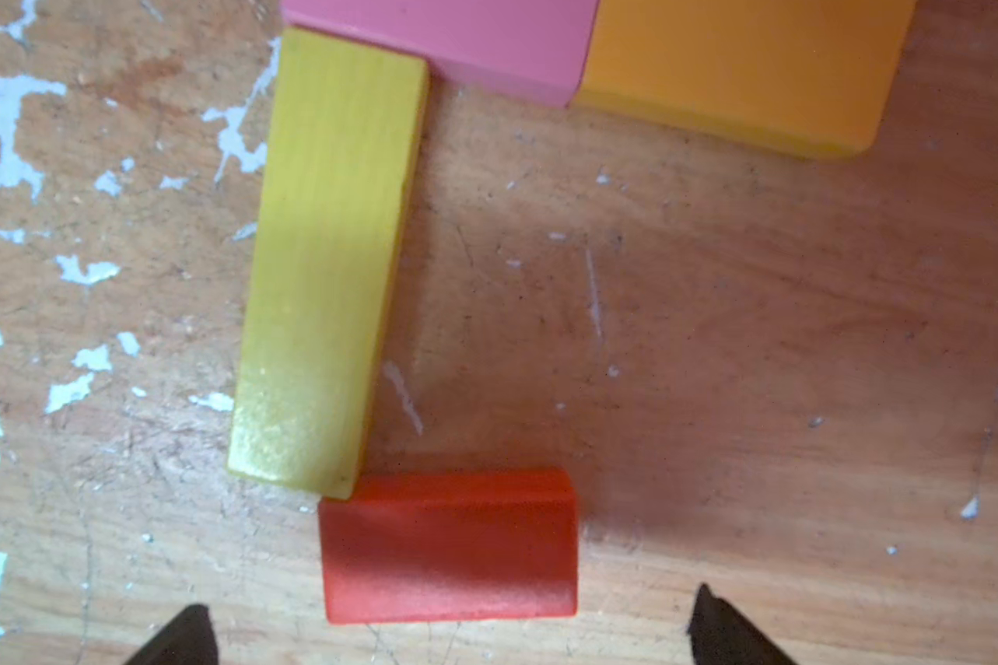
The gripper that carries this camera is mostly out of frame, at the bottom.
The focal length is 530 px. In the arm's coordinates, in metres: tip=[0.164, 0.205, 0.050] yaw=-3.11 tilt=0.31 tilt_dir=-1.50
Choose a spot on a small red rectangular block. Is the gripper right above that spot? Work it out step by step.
Small red rectangular block: pixel (436, 546)
Where the gripper would land: (461, 559)
Error right in the image: about -0.006 m
Error up in the image: about 0.003 m
Image right, in the arm's axes = (cos(yaw), sin(yaw)) = (cos(-3.11), sin(-3.11)) = (-1.000, -0.032)
Image up, in the arm's axes = (-sin(yaw), cos(yaw)) = (0.032, -1.000)
Move = error right * image right + error up * image up = -0.006 * (-1.000, -0.032) + 0.003 * (0.032, -1.000) = (0.006, -0.003) m
Target = tip + move = (0.164, 0.205) + (0.006, -0.003) = (0.170, 0.202) m
Distance to move = sqrt(0.006^2 + (-0.003)^2) = 0.007 m
Lined up (within 0.02 m)? 0.007 < 0.02, so yes
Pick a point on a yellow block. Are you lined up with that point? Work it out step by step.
Yellow block: pixel (348, 99)
Where the gripper would land: (461, 559)
Error right in the image: about -0.024 m
Error up in the image: about 0.093 m
Image right, in the arm's axes = (cos(yaw), sin(yaw)) = (cos(-3.11), sin(-3.11)) = (-1.000, -0.032)
Image up, in the arm's axes = (-sin(yaw), cos(yaw)) = (0.032, -1.000)
Move = error right * image right + error up * image up = -0.024 * (-1.000, -0.032) + 0.093 * (0.032, -1.000) = (0.027, -0.092) m
Target = tip + move = (0.164, 0.205) + (0.027, -0.092) = (0.191, 0.113) m
Distance to move = sqrt(0.027^2 + (-0.092)^2) = 0.096 m
Lined up (within 0.02 m)? 0.096 >= 0.02, so no
